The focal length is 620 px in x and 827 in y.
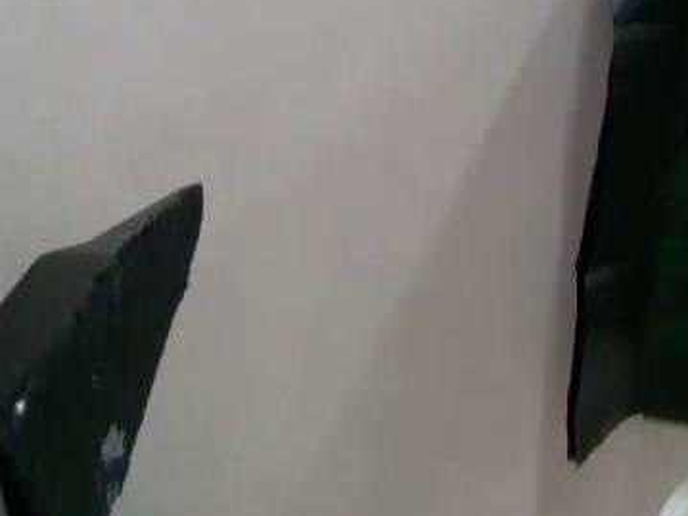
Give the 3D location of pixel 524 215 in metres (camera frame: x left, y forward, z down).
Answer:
(-0.139, 0.468, -0.024)

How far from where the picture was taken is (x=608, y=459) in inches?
20.64

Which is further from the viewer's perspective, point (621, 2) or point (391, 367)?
point (391, 367)

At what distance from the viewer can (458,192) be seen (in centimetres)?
46.4

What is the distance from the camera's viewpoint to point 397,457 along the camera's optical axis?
524 mm

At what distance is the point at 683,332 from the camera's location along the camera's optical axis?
444 mm

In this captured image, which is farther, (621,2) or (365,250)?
(365,250)

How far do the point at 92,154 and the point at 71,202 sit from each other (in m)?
0.033

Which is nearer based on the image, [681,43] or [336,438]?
[681,43]

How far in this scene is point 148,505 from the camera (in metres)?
0.545

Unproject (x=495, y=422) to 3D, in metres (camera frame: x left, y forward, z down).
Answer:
(-0.127, 0.516, 0.103)

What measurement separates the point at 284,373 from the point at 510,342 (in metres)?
0.183

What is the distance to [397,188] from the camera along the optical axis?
46.5 centimetres

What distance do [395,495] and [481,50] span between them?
0.935 feet

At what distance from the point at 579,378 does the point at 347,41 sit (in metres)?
0.241

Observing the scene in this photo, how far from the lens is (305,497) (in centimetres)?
53.7

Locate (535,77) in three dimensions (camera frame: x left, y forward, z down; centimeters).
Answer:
(-14.1, 44.0, -9.8)

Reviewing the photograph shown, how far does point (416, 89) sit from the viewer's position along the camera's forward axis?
1.460ft

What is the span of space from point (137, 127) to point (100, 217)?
6.1 cm

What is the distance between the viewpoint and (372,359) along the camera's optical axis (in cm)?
50.2
